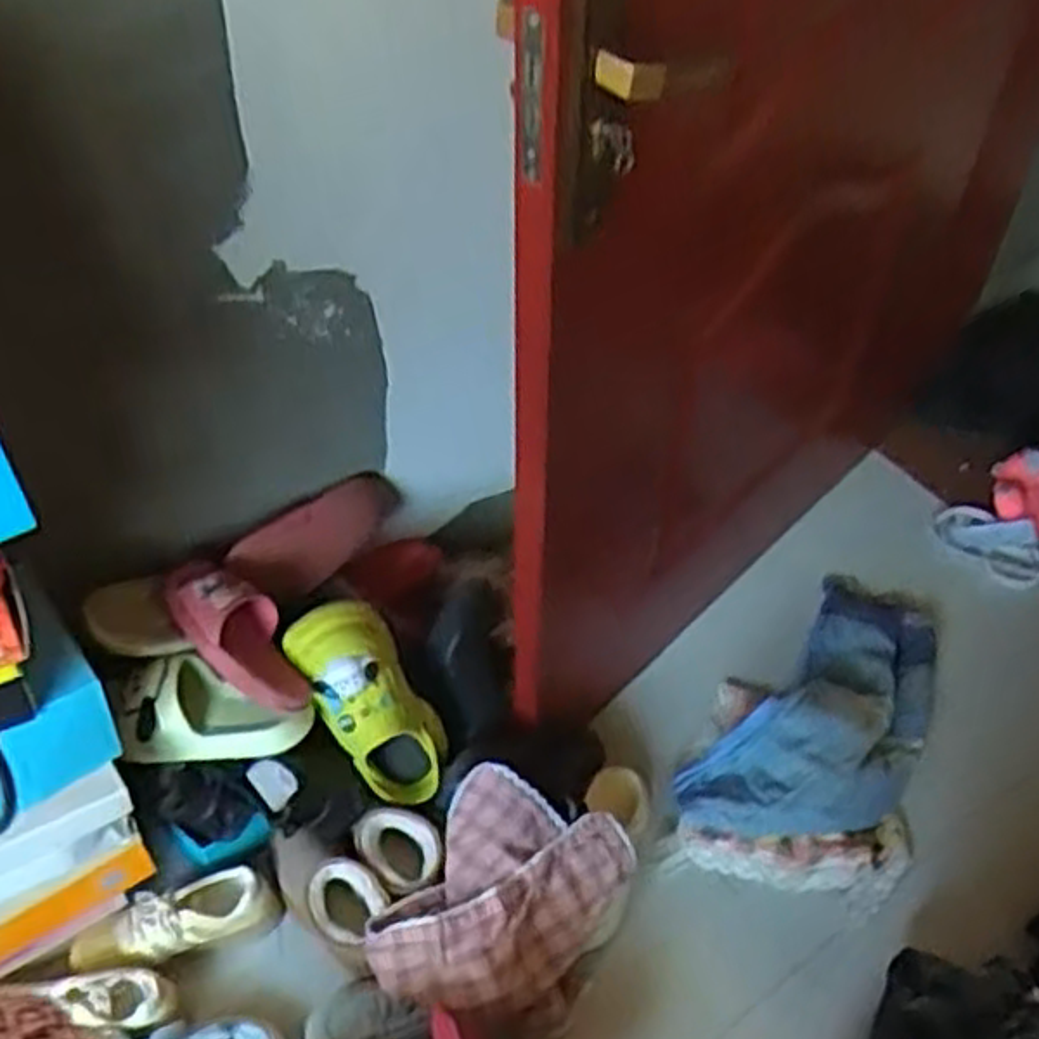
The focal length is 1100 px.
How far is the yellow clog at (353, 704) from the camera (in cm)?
133.4
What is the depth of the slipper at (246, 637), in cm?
127.8
